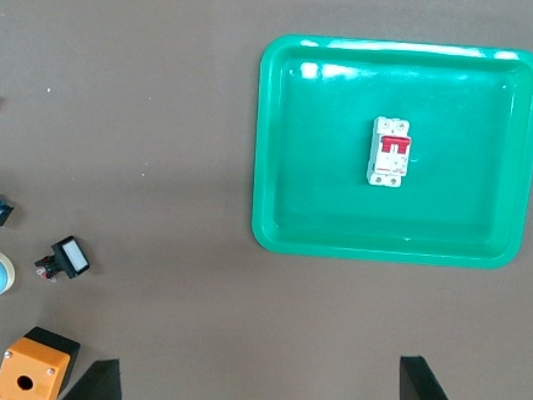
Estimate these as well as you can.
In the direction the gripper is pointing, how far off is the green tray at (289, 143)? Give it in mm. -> 439 mm
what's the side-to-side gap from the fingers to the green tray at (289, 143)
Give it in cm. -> 1.2 cm to the right
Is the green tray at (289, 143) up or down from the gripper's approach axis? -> up
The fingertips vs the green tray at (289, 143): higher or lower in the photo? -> lower
